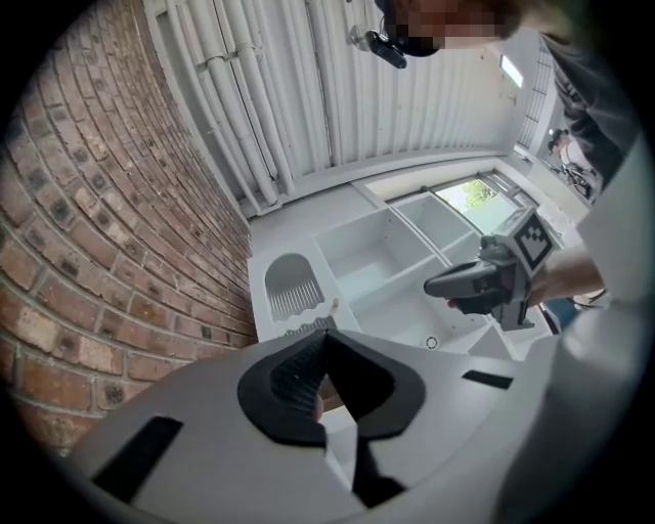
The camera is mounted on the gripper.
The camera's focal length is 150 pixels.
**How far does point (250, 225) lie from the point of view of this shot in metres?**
The distance from the camera to point (250, 225) is 1.28 metres.

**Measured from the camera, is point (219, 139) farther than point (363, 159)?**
No.

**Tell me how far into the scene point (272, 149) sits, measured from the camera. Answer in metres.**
The z-distance from the camera to point (272, 149) is 0.80 metres.

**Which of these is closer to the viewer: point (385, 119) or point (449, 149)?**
For point (385, 119) versus point (449, 149), closer to the camera is point (385, 119).

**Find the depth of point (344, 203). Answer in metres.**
Point (344, 203) sits 1.29 metres from the camera.

